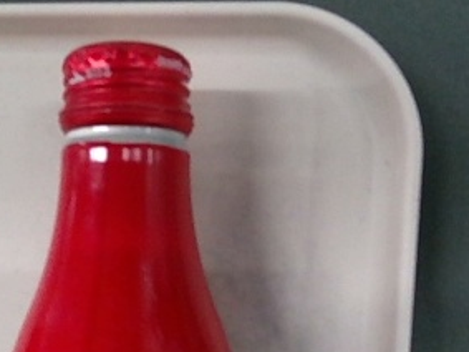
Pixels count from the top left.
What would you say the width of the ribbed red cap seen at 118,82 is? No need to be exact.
2 cm
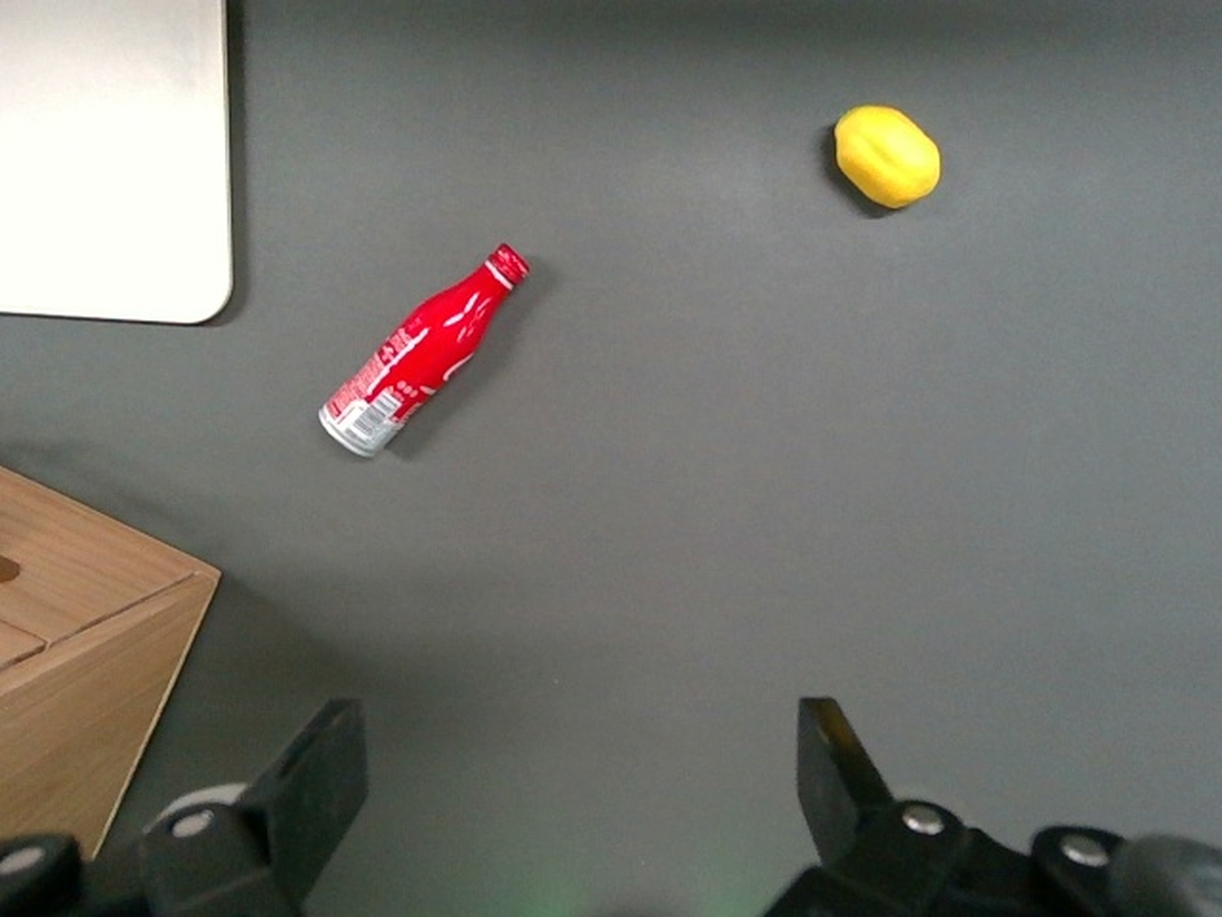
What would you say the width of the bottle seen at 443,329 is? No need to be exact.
5 cm
